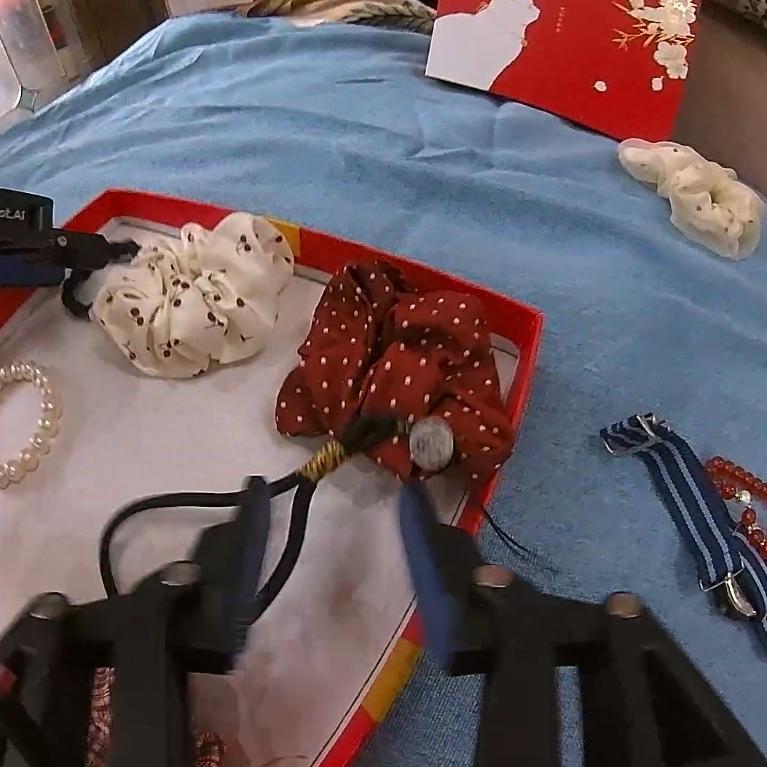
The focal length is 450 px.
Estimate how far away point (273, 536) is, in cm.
14.7
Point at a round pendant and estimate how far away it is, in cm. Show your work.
Position in the image: (432, 441)
Edge pixels: (421, 419), (441, 471)
Span in the image = √((441 - 421)² + (471 - 419)²) = 56 px
True span ≈ 1.6 cm
Distance from the camera = focal length × true span / span in the image = 450 × 1.6 / 56 = 12.9 cm
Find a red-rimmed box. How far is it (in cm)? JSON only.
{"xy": [530, 337], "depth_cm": 15.8}
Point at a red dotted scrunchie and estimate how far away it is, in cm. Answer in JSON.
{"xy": [399, 344], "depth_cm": 14.1}
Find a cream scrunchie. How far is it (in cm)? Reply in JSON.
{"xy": [698, 199], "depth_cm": 20.8}
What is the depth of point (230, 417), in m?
0.173
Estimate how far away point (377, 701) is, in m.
0.095
